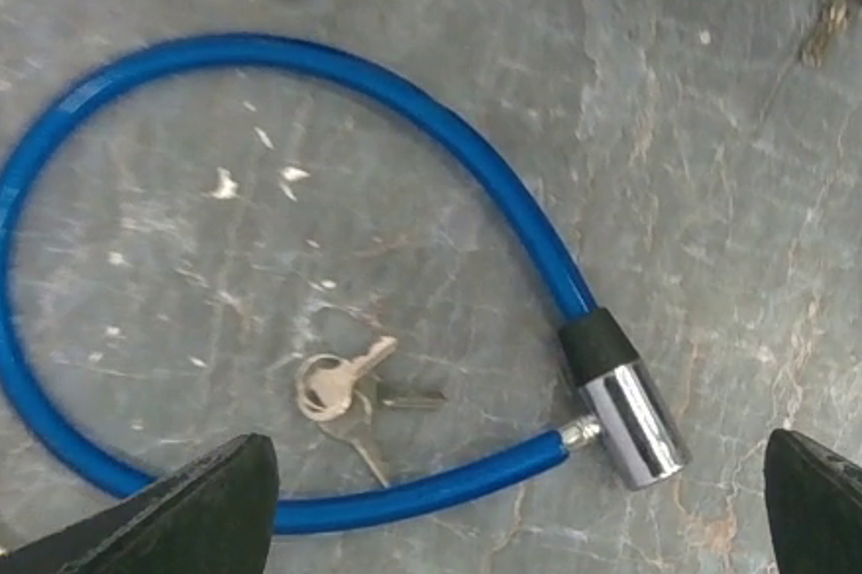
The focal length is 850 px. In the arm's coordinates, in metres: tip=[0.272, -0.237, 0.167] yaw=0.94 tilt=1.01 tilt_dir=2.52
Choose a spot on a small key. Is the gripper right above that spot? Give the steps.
Small key: at (350, 427)
Spot straight below the gripper: (527, 452)
Gap right in the picture ≈ -0.062 m
Gap up in the picture ≈ 0.009 m
Picture right, in the arm's axes = (cos(yaw), sin(yaw)) = (cos(0.94), sin(0.94)) = (0.590, 0.808)
Picture up, in the arm's axes = (-sin(yaw), cos(yaw)) = (-0.808, 0.590)
Move = gap right * picture right + gap up * picture up = -0.062 * (0.590, 0.808) + 0.009 * (-0.808, 0.590) = (-0.044, -0.045) m
Target = tip + move = (0.272, -0.237) + (-0.044, -0.045) = (0.228, -0.282) m
Length of the move = sqrt((-0.044)^2 + (-0.045)^2) = 0.063 m
Lined up (within 0.02 m)? 0.063 >= 0.02, so no
